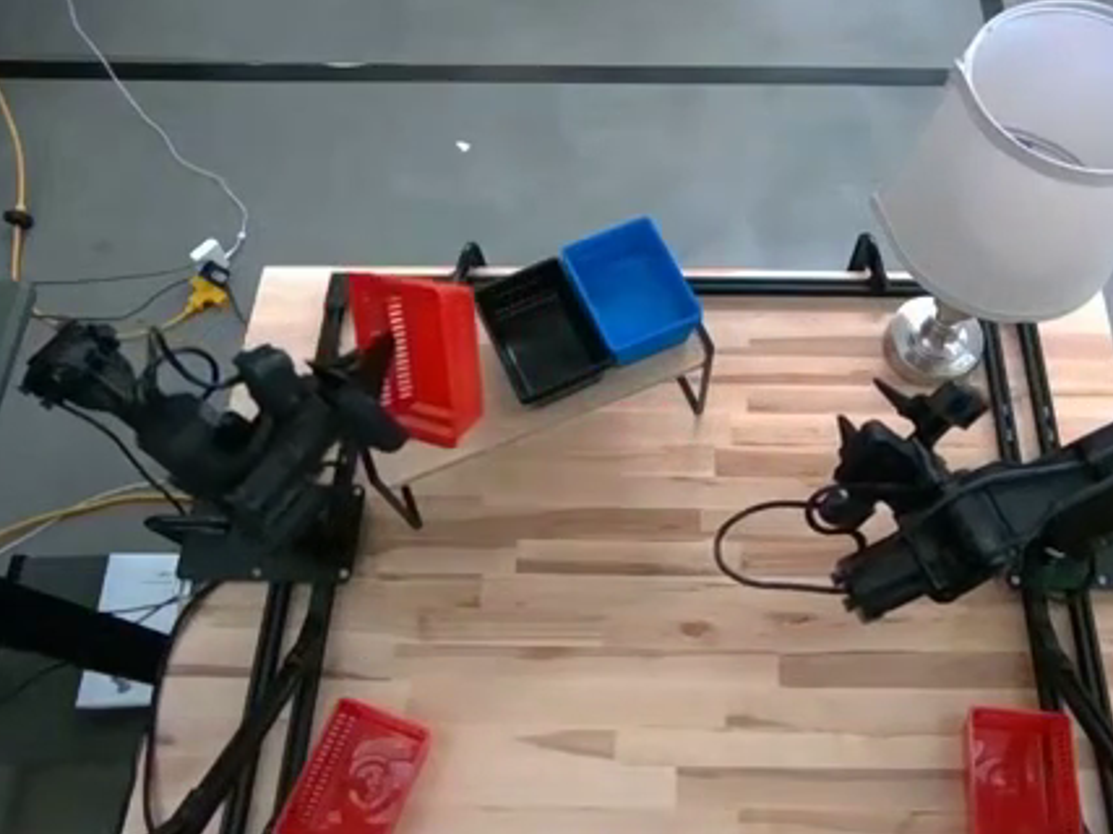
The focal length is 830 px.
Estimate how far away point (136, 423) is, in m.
0.767
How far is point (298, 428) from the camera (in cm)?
73.1
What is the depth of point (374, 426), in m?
0.705
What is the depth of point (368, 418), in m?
0.699
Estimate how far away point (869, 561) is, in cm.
68.4
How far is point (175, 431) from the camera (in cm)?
64.8
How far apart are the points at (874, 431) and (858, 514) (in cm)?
11.5
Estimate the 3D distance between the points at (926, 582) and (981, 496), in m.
0.091
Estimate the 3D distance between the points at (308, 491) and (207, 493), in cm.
18.3
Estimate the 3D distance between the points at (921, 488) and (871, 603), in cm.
11.0
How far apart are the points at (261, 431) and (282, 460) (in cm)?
3.6
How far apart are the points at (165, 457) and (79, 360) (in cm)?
22.9
